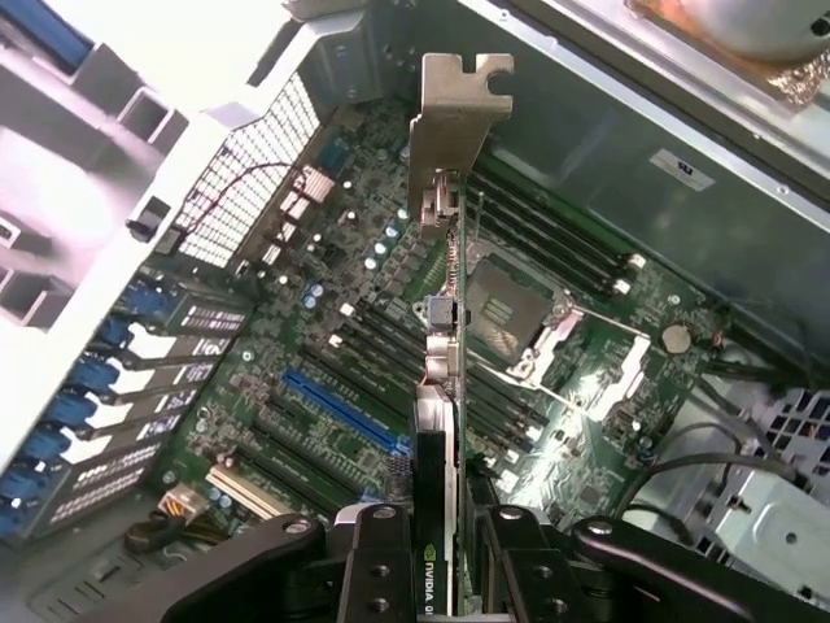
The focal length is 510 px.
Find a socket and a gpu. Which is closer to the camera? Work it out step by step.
Socket: at (511, 313), depth ≈ 35.4 cm
Gpu: at (446, 352), depth ≈ 14.9 cm
Compare the depths: 14.9 < 35.4
Closer: gpu
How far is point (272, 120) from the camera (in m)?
0.267
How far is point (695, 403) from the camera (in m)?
0.363
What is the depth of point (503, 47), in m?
0.229
